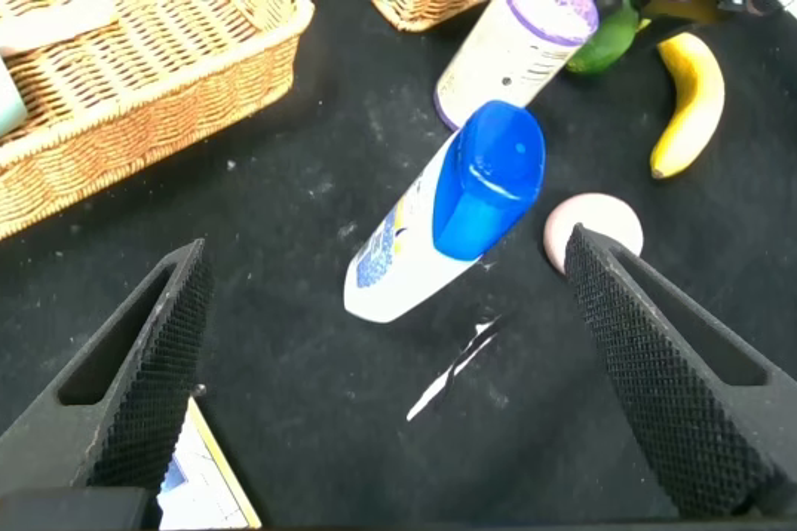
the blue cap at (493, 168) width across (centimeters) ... 3.5
